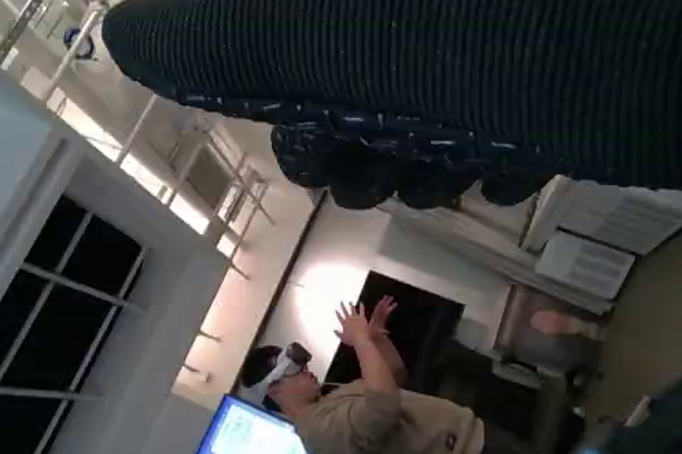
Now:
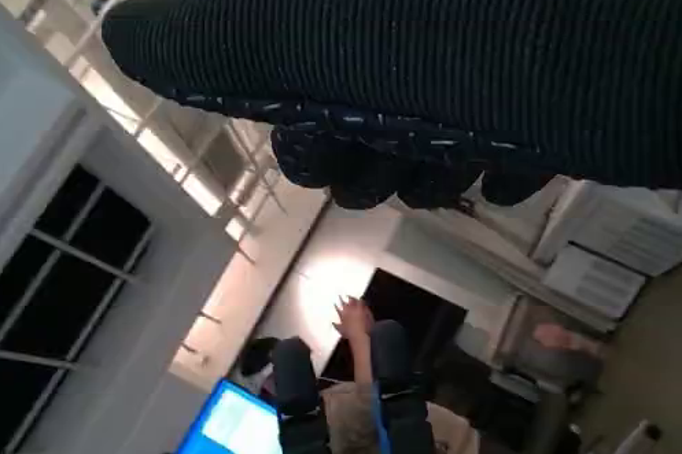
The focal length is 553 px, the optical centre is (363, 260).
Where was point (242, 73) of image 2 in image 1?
on the gripper
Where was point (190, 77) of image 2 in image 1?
on the gripper
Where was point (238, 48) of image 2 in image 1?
on the gripper
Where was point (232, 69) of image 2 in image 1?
on the gripper
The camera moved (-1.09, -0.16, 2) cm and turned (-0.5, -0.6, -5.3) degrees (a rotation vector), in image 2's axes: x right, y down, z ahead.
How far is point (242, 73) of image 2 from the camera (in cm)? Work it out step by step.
Same point in image 1: it moves with the camera, so can't triangulate
Depth by eye ≈ 8.1 cm
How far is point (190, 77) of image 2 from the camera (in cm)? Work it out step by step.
Same point in image 1: it moves with the camera, so can't triangulate
Depth by eye ≈ 8.4 cm
